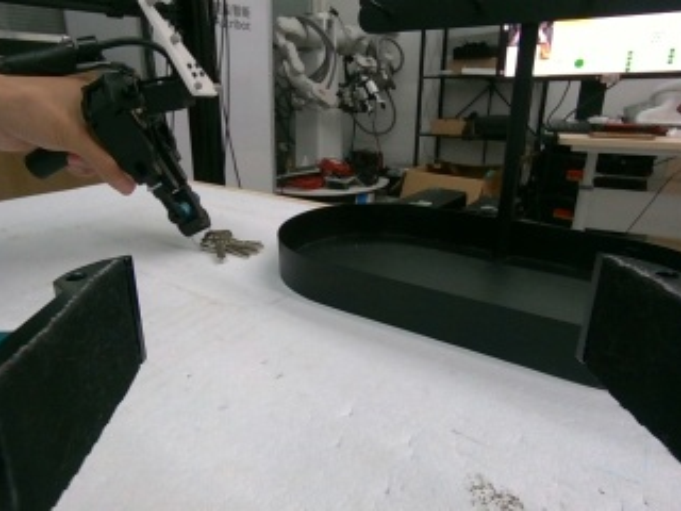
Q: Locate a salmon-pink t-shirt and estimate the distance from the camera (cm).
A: I don't see any salmon-pink t-shirt in this image.
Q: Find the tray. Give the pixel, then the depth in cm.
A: (413, 309), 26.2 centimetres
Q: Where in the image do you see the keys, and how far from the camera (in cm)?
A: (230, 248), 39.3 centimetres
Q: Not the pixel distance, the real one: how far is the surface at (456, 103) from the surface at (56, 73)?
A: Somewhere around 317.8 centimetres.
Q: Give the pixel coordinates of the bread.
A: I don't see the bread anywhere in the frame.
